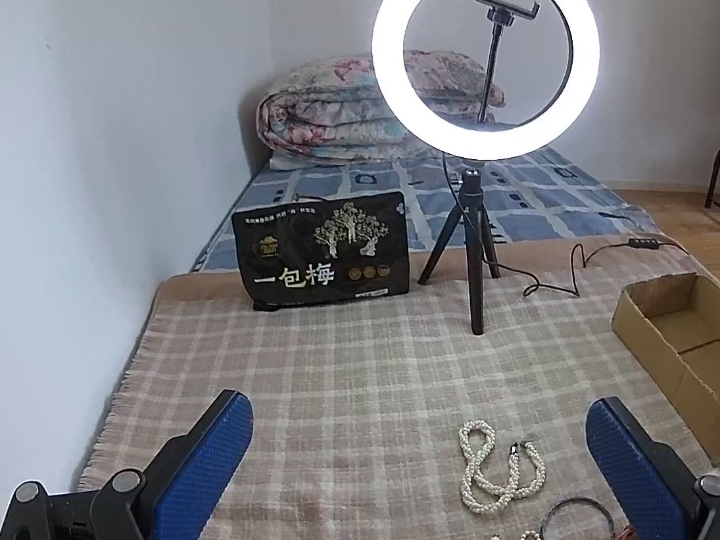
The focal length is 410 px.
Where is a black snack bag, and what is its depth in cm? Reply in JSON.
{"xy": [325, 252], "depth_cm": 53.8}
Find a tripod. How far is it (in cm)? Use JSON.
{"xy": [477, 235], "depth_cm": 50.5}
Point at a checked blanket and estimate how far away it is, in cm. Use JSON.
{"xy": [348, 380], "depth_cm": 44.5}
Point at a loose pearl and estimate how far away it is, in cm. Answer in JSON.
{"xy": [494, 539], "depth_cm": 28.1}
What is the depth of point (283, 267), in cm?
53.2
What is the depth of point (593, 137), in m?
1.732
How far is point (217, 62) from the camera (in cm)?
80.8
